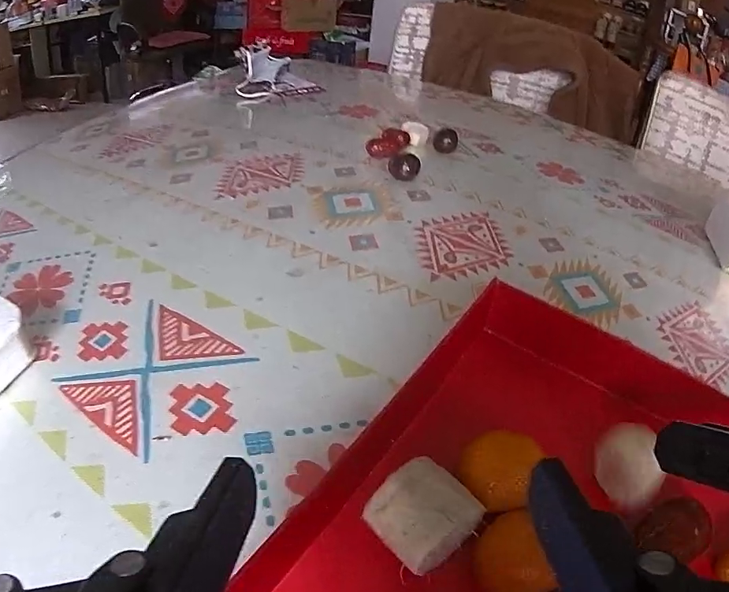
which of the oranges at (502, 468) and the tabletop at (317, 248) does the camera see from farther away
The tabletop.
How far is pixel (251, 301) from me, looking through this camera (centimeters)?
27.3 centimeters.
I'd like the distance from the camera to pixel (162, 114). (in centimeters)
53.9 centimeters.
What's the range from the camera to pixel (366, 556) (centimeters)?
16.0 centimeters.
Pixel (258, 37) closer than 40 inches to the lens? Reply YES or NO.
NO.
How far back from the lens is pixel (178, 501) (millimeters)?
175 millimeters.
